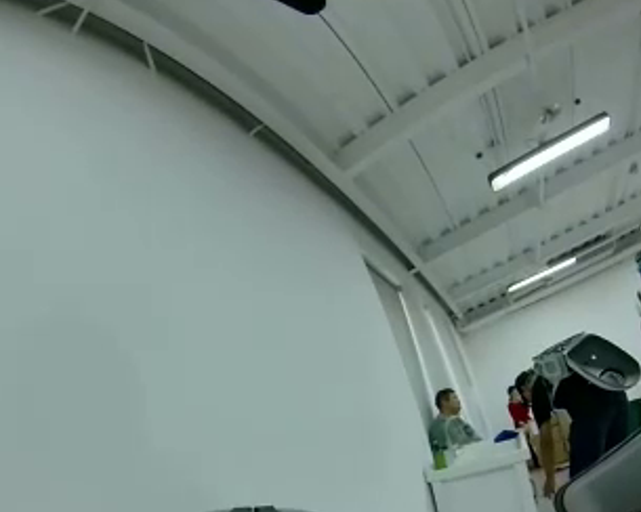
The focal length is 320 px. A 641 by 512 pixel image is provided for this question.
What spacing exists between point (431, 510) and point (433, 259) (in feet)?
9.04

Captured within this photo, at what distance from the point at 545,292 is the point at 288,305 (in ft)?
17.99

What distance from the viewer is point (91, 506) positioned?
280 millimetres

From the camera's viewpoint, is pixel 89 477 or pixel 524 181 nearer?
pixel 89 477

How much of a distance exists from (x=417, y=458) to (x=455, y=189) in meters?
2.43

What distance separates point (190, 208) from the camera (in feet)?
3.08

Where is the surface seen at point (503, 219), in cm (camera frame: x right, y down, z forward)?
(194.7, -46.2, 340.7)

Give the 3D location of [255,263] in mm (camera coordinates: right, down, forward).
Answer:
(-218, 20, 1077)

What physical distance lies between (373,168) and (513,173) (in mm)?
1099

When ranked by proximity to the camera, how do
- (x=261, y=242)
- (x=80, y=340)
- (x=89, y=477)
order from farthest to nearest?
(x=261, y=242) → (x=80, y=340) → (x=89, y=477)

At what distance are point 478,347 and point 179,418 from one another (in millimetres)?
5616

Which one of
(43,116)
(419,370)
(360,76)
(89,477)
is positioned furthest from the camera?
(419,370)

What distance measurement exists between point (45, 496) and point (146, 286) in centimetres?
46.2

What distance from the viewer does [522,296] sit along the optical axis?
16.873 ft

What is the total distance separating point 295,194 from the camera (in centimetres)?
183.1

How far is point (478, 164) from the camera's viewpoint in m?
2.84

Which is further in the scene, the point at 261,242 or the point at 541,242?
the point at 541,242

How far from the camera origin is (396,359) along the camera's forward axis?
69.09 inches

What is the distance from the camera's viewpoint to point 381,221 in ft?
9.06

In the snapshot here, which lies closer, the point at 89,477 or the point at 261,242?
the point at 89,477

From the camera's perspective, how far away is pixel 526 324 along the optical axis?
5004 millimetres

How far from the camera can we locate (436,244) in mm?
3654

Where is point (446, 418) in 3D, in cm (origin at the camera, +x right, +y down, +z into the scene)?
(115.7, 133.9, 249.9)
